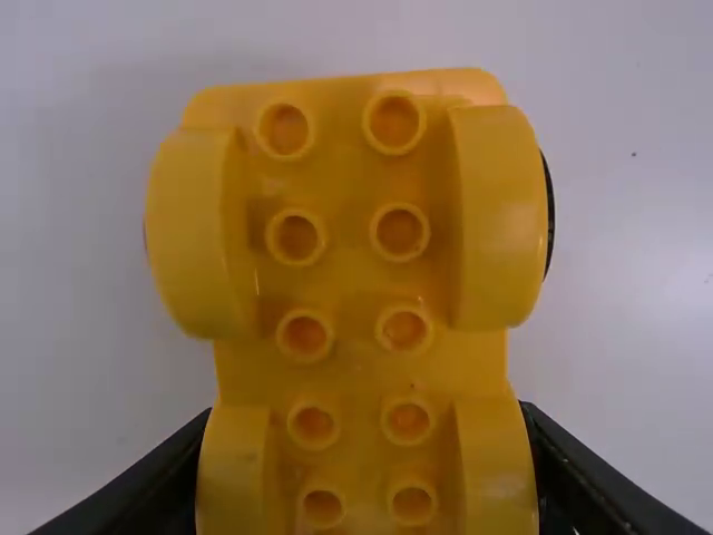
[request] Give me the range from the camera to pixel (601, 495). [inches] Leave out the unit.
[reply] 2.4
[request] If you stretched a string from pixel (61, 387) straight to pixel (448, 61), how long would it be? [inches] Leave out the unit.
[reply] 4.8
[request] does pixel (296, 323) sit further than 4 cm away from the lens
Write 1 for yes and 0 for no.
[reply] 1
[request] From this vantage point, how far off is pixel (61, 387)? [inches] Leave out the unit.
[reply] 4.2
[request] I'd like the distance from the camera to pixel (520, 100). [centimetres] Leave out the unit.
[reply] 10.4
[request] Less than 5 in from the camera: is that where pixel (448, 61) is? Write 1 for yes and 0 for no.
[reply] 1
